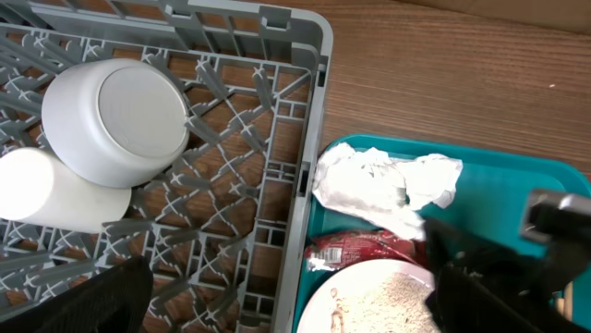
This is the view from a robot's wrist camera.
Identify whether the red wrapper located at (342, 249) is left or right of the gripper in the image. right
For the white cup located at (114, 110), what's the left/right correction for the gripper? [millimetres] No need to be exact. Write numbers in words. left: one hundred forty-four millimetres
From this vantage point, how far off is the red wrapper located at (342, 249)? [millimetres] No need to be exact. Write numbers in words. three hundred eighteen millimetres
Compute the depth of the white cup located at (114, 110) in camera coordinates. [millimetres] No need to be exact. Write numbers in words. two hundred thirty-six millimetres
